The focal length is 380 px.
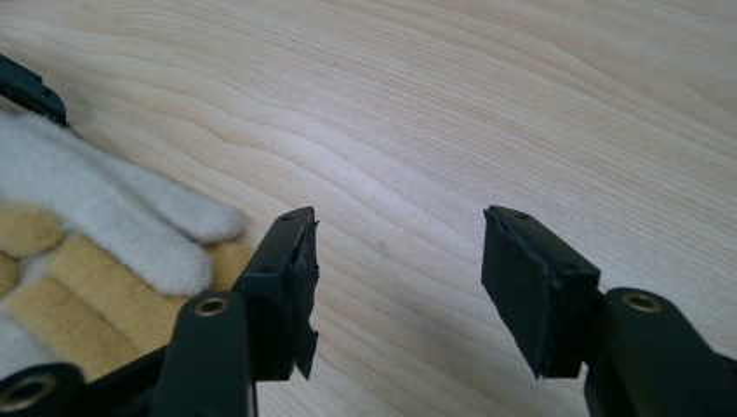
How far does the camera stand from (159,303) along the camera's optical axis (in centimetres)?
12.9

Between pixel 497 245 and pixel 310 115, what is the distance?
12.4 centimetres

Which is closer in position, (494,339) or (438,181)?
(494,339)

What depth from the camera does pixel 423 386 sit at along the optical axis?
0.425ft

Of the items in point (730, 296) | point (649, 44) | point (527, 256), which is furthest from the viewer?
point (649, 44)

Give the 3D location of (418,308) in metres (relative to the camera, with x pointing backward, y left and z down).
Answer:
(-0.141, -0.019, 0.037)

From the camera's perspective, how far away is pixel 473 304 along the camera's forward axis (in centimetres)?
13.9

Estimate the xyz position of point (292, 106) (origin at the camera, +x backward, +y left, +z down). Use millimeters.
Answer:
(-191, 38, -51)

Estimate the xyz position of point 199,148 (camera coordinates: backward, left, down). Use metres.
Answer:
(-0.186, 0.084, -0.030)

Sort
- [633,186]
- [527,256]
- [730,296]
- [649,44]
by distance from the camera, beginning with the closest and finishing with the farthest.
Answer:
[527,256] < [730,296] < [633,186] < [649,44]

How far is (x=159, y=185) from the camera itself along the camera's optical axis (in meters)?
0.168

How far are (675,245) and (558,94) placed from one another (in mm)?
80

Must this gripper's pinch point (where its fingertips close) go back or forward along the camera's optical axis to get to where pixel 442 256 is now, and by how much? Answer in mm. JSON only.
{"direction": "forward", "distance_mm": 36}

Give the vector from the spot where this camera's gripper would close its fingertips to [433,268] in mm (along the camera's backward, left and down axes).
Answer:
(-35, -17, 17)

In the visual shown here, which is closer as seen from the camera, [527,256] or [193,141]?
[527,256]

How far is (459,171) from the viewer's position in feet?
0.537

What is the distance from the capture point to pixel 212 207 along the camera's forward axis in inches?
6.50

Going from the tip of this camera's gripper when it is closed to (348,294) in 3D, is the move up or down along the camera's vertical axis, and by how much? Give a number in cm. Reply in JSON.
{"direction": "down", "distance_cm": 2.7}

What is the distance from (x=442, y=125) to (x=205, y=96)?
0.126 meters

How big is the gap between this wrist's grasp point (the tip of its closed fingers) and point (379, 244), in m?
0.042

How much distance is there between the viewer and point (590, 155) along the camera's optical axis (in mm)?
161

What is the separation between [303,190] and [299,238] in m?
0.087

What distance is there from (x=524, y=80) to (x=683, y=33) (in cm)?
8.2

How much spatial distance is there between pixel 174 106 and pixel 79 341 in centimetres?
12.4

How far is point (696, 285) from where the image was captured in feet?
0.441

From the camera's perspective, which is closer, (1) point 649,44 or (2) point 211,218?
(2) point 211,218

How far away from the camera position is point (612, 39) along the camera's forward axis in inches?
7.33
